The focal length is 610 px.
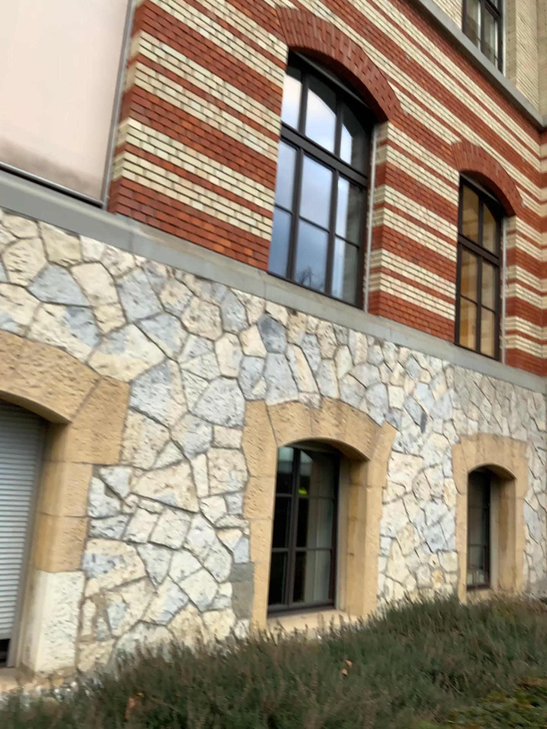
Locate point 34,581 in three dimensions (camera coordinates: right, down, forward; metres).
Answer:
(-1.52, 1.43, 3.88)

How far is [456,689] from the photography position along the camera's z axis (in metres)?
3.28

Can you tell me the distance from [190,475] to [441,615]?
2146 millimetres

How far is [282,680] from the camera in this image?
9.86 feet

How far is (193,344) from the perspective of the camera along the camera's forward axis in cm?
485

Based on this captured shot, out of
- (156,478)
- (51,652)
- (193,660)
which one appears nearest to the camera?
(193,660)

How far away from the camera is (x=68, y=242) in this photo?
417 centimetres

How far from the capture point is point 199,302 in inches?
194

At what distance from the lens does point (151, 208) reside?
4.81 m

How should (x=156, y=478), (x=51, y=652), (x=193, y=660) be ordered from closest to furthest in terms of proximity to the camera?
(x=193, y=660)
(x=51, y=652)
(x=156, y=478)

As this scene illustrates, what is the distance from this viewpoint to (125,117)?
189 inches

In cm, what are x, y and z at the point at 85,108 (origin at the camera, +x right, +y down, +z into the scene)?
(-143, -190, 466)

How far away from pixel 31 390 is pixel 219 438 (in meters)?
1.54

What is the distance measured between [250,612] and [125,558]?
4.01 feet

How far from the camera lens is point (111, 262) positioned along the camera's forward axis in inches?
173

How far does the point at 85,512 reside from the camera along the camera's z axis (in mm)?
4113

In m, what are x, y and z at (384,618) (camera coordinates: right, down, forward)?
(0.80, 1.87, 4.35)

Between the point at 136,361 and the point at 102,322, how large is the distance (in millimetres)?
396

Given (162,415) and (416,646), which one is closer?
(416,646)

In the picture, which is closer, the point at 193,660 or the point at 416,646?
the point at 193,660

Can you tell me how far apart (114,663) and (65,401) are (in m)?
1.68

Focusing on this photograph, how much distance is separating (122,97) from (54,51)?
22.2 inches
